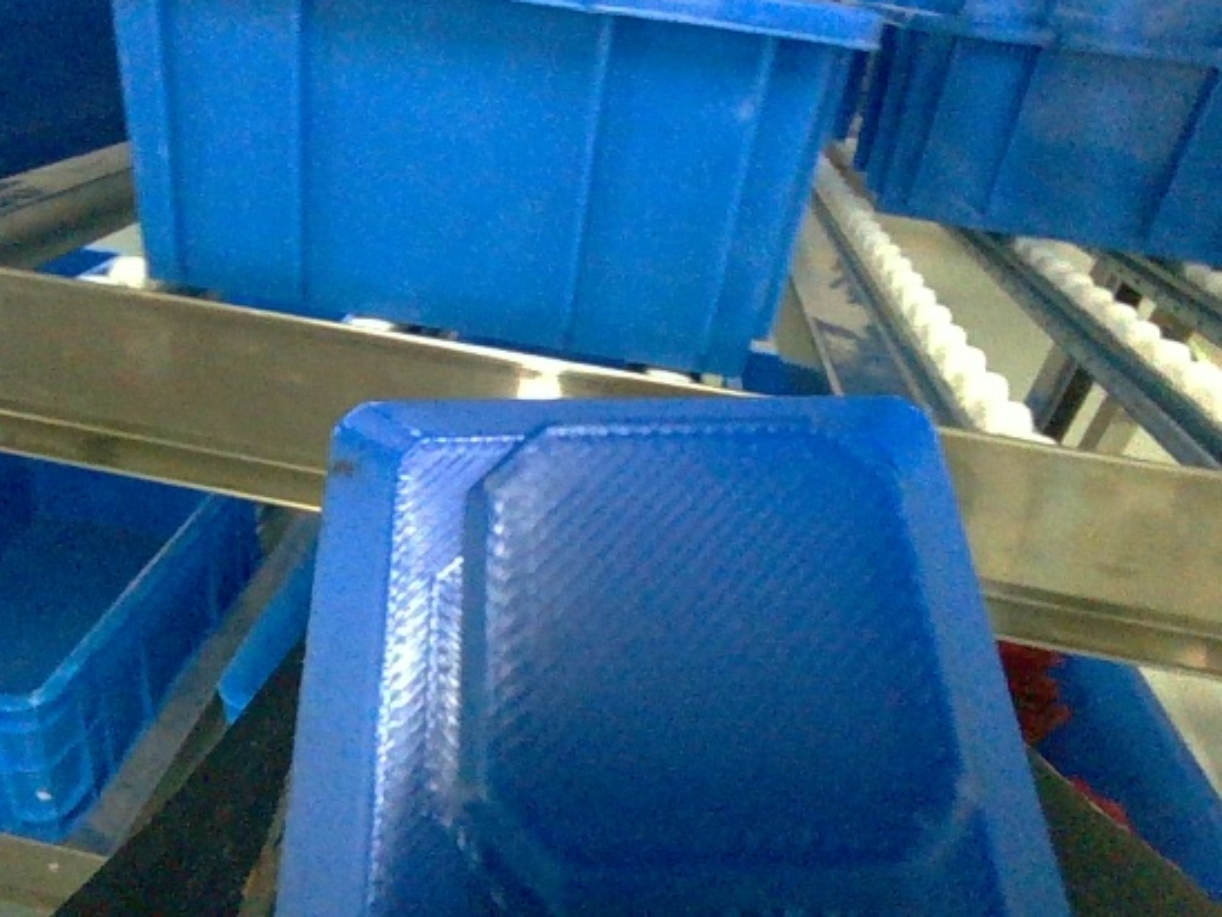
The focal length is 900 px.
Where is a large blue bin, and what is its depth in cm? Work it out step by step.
Position in the image: (516, 152)
Edges: (131, 104), (808, 192)
Apparent span = sqrt((808 - 131)**2 + (192 - 104)**2) = 683 px
Real span ~ 30.2 cm
Depth = focal length * real span / apparent span = 900 * 30.2 / 683 = 39.8 cm
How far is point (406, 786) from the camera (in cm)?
6.1
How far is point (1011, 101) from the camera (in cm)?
73.9
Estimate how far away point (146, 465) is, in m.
0.424
